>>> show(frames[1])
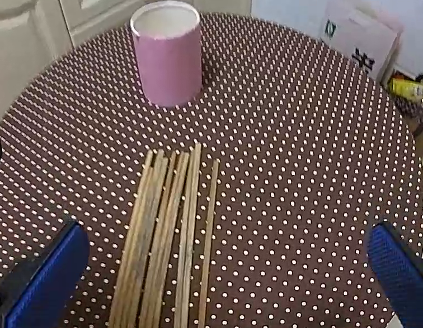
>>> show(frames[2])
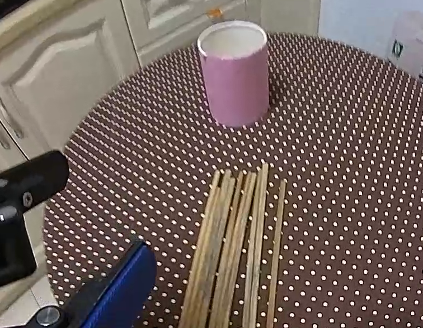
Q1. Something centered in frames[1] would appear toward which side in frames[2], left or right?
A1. right

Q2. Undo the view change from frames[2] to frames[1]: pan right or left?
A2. left

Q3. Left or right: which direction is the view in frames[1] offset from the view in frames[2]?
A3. right

